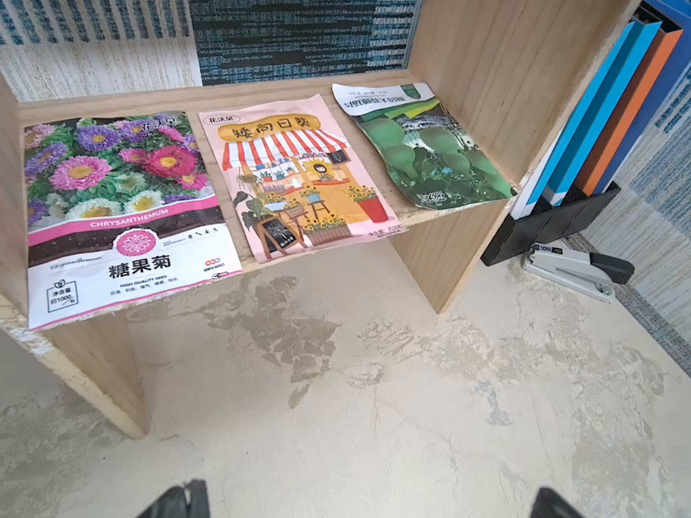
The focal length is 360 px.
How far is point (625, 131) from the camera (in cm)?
48.3
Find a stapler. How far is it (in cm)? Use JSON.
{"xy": [590, 272], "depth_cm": 55.5}
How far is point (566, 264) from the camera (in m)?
0.559
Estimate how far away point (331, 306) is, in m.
0.485
